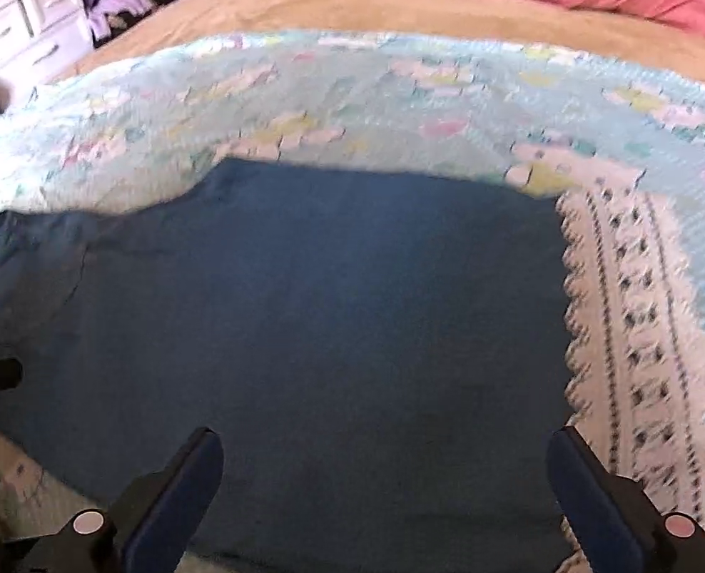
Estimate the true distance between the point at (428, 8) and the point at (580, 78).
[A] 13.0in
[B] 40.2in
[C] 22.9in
A

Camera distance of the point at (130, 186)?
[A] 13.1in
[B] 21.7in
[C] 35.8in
A

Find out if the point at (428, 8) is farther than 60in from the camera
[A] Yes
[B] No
B

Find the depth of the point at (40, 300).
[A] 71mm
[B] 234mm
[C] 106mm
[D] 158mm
B

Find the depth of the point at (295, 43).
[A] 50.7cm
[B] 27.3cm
A

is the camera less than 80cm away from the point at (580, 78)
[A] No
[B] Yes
B

